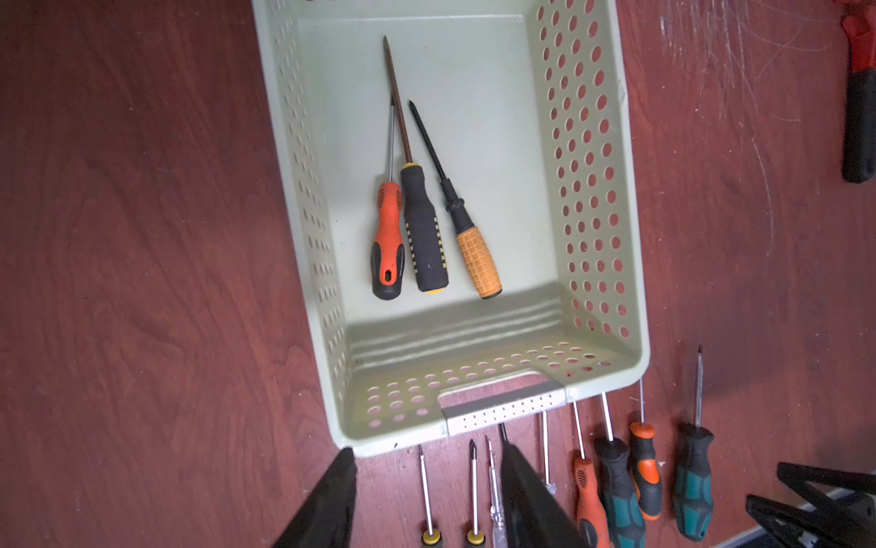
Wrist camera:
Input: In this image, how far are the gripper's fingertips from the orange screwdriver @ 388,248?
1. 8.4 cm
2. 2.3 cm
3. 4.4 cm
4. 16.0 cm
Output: 4
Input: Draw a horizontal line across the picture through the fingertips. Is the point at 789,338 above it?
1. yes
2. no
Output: 1
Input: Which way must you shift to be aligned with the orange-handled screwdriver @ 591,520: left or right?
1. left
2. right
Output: 2
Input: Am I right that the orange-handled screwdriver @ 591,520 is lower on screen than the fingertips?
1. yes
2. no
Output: 1
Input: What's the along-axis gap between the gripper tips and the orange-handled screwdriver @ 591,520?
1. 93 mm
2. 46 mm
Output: 1
